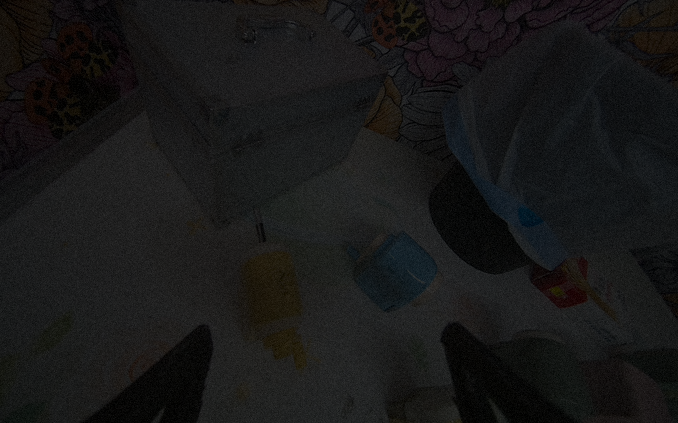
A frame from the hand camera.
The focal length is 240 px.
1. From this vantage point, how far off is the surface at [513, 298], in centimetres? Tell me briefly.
Somewhere near 39.2 centimeters.
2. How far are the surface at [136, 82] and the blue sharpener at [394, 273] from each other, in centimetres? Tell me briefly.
It comes to 53.8 centimeters.
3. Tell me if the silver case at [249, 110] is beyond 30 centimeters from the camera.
nope
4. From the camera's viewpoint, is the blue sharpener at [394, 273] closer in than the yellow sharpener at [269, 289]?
nope
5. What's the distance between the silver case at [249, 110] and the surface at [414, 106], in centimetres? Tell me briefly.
Looks like 39.8 centimeters.
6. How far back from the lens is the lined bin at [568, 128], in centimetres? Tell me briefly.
Depth: 23.4 centimeters.
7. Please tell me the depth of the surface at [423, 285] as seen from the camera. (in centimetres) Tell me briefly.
Estimated at 24.9 centimeters.
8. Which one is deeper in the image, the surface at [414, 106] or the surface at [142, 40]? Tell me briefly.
Looks like the surface at [414, 106].
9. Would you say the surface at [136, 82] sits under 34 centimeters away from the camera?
nope
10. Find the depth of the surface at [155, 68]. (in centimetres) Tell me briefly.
Looks like 21.0 centimeters.
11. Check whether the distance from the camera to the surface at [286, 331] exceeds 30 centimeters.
nope
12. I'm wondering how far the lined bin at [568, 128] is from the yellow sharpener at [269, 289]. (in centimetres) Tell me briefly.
Roughly 31.6 centimeters in a straight line.
